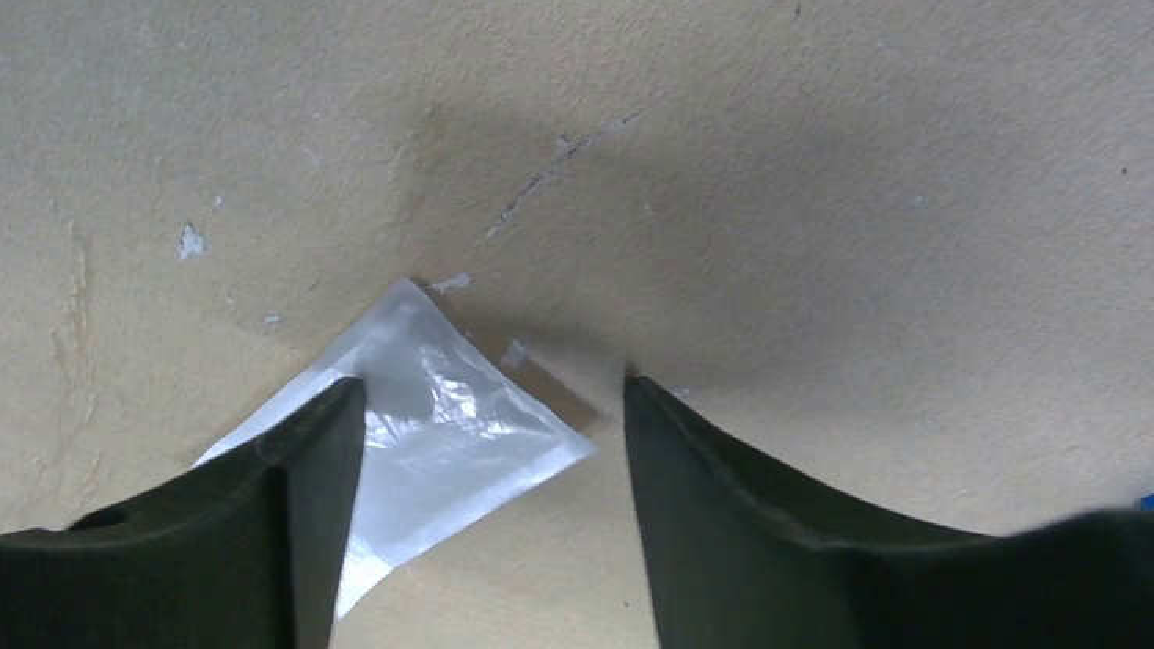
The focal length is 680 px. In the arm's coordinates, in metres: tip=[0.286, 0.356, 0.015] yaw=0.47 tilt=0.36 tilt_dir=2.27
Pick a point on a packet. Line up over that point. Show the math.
Packet: at (451, 436)
Spot straight below the gripper: (495, 377)
Error right in the picture ~ -0.010 m
Error up in the picture ~ -0.018 m
Picture right, in the arm's axes = (cos(yaw), sin(yaw)) = (cos(0.47), sin(0.47)) = (0.892, 0.453)
Picture up, in the arm's axes = (-sin(yaw), cos(yaw)) = (-0.453, 0.892)
Move = error right * picture right + error up * picture up = -0.010 * (0.892, 0.453) + (-0.018) * (-0.453, 0.892) = (-0.001, -0.021) m
New position = tip + move = (0.286, 0.356) + (-0.001, -0.021) = (0.285, 0.335) m
Distance to move = sqrt((-0.001)**2 + (-0.021)**2) = 0.021 m
Already lined up (within 0.02 m)? 0.021 >= 0.02, so no
